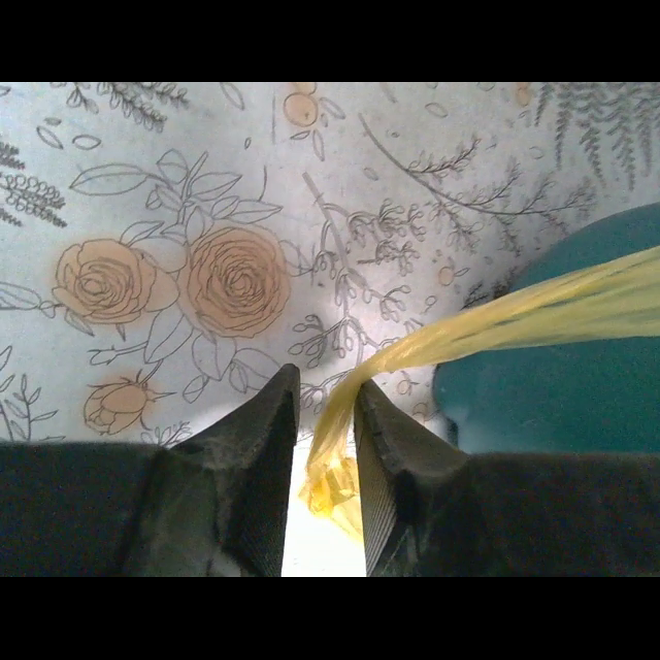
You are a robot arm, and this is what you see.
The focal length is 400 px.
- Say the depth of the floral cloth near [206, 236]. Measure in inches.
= 5
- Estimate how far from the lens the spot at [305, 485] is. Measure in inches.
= 7
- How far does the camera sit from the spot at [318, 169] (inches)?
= 6
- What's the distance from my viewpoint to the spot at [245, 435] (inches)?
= 3
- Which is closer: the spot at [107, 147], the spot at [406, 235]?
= spot at [107, 147]
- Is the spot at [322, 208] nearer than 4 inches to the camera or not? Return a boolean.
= false
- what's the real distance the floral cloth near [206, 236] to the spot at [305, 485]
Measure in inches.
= 4
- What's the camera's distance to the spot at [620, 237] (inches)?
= 6
